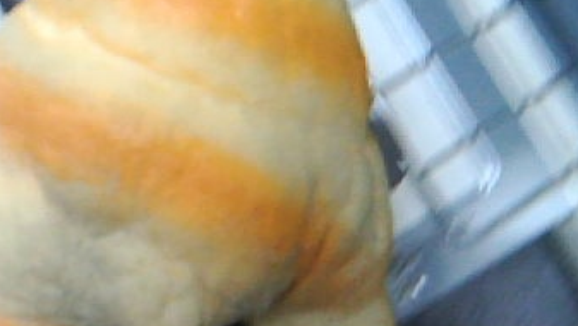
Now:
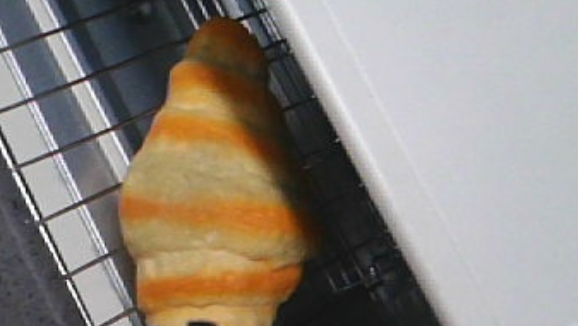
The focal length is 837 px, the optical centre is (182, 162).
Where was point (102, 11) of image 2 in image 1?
out of view
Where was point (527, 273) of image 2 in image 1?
out of view
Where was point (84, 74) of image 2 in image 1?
out of view
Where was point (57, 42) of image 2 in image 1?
out of view
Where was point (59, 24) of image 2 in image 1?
out of view
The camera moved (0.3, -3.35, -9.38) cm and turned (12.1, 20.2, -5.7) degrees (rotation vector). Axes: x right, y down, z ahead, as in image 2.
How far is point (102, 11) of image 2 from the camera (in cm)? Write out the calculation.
In image 1: out of view, so can't triangulate
Estimated depth: about 41.5 cm
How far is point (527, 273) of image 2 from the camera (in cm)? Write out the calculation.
In image 1: out of view, so can't triangulate
Estimated depth: about 25.0 cm
